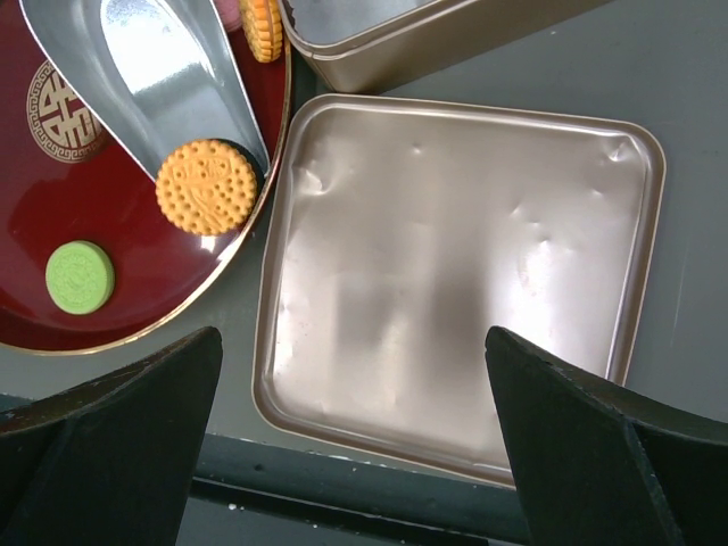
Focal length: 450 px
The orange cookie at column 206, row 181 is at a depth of 226 mm.
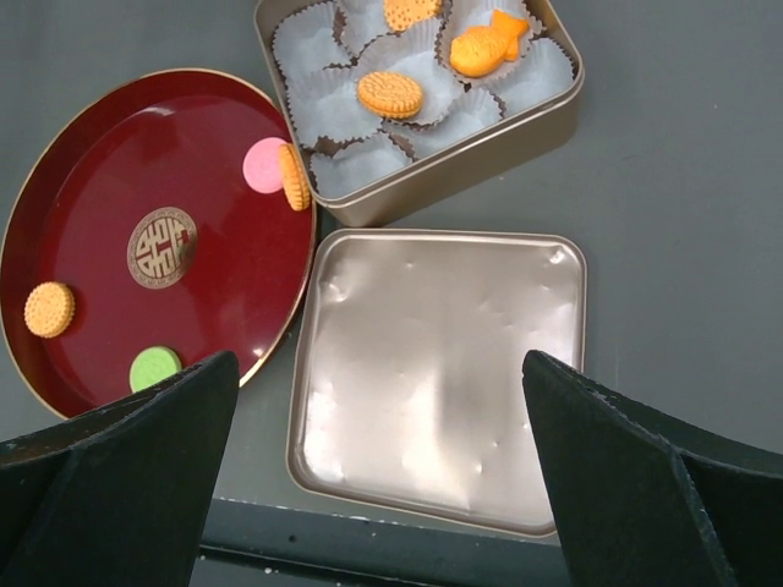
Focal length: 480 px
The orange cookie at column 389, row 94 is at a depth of 344 mm.
